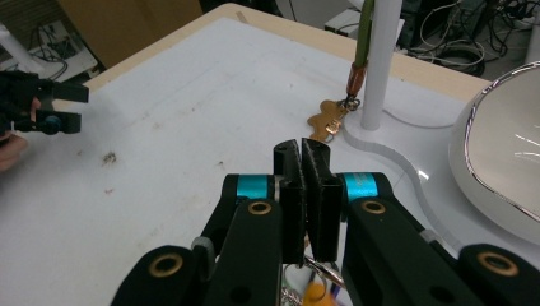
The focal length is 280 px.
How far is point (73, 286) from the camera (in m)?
0.260
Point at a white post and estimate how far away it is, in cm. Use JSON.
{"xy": [377, 65], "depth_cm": 24.7}
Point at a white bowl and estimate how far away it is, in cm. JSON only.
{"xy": [496, 133], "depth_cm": 22.8}
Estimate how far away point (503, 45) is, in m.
1.348
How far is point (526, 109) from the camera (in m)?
0.220
